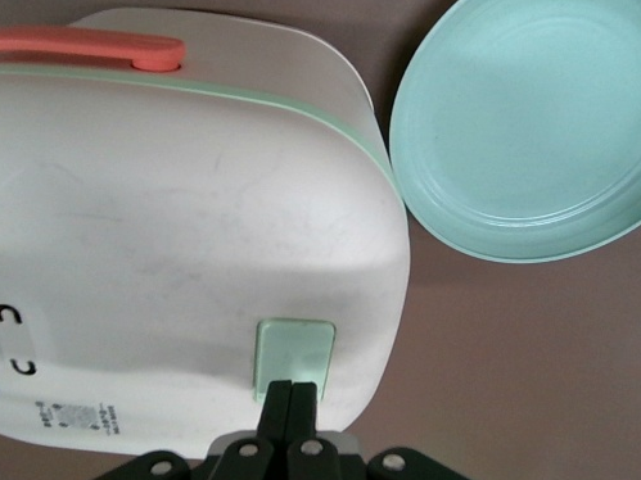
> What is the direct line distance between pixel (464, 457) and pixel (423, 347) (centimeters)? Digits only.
17.4
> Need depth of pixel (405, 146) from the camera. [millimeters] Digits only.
306
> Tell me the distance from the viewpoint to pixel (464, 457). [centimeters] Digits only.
51.9
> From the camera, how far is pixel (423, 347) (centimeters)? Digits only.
42.8
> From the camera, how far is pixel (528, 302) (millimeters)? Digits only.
396
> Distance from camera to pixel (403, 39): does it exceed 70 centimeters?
No
